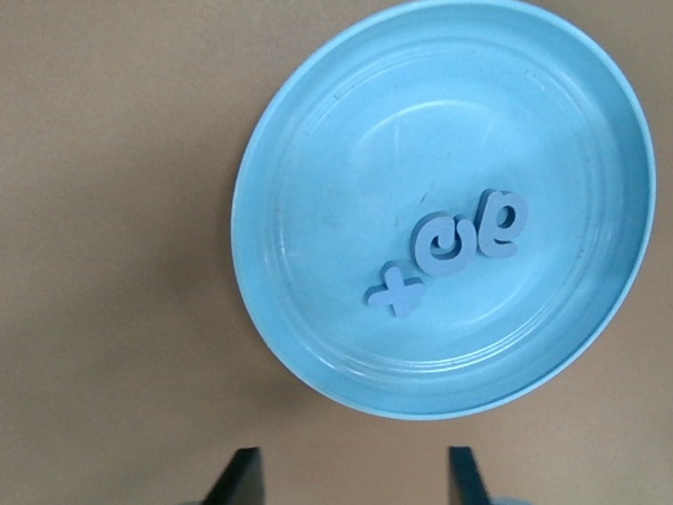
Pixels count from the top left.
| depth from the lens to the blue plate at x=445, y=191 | 9.4 in |
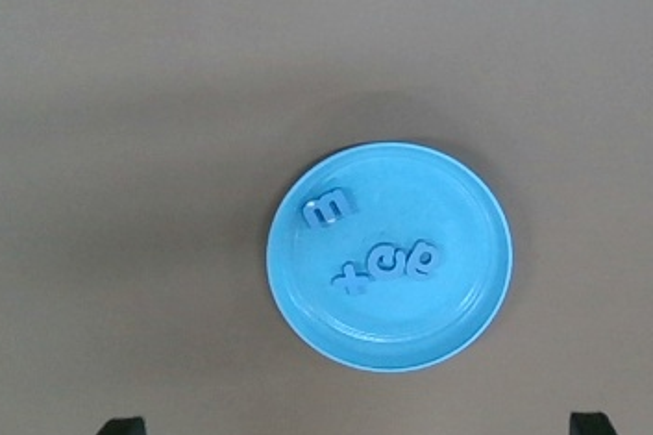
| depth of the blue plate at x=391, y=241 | 23.4 in |
